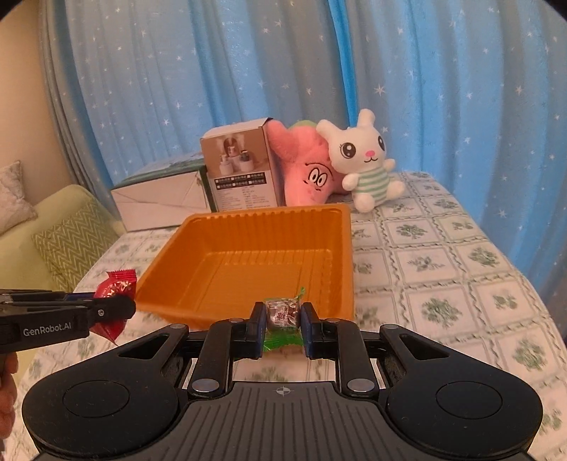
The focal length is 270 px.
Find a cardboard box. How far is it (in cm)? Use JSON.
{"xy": [243, 168], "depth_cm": 51.4}
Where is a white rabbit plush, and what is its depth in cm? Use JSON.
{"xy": [357, 151], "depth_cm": 44.2}
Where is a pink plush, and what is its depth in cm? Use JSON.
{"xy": [310, 175], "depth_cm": 50.6}
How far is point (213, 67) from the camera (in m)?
0.713
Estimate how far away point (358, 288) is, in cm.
33.9
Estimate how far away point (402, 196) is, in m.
0.520
